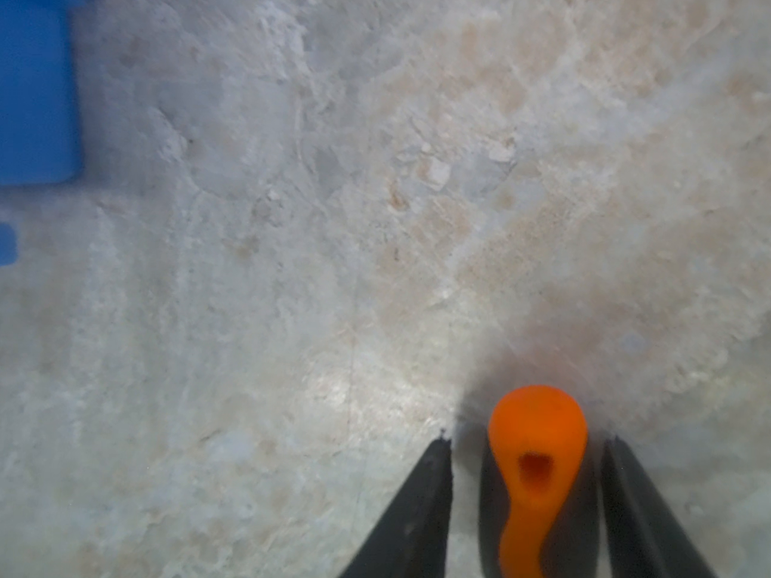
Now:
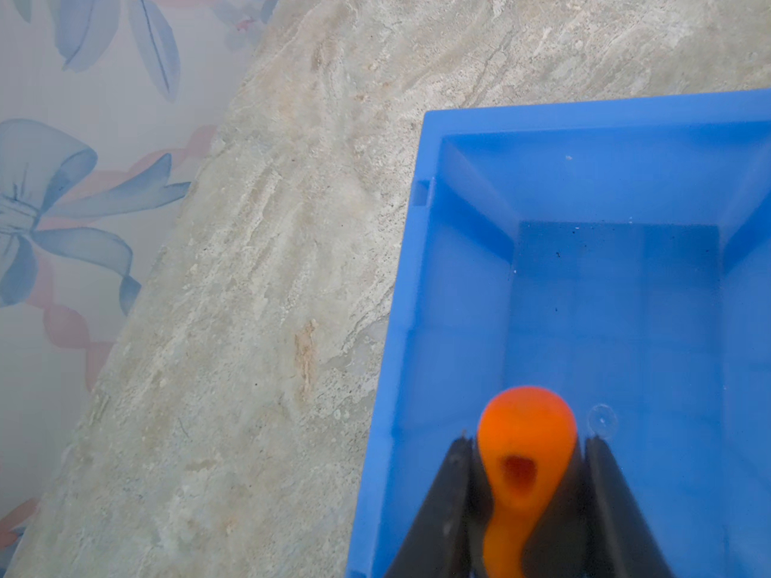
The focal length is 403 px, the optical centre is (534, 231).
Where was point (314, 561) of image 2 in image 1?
out of view
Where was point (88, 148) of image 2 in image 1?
out of view
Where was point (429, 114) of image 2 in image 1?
out of view
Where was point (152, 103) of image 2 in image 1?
out of view
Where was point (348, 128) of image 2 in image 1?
out of view
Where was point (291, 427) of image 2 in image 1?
out of view
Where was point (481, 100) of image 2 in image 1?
out of view
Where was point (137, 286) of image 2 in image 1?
out of view
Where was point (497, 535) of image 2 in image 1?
on the gripper
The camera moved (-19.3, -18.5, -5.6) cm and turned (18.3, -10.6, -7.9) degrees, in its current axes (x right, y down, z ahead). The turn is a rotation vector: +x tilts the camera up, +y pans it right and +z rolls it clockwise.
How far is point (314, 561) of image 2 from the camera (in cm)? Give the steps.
Same point in image 1: out of view, so can't triangulate
Depth ≈ 25.6 cm
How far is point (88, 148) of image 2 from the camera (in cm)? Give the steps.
Same point in image 1: out of view, so can't triangulate
Depth ≈ 35.6 cm
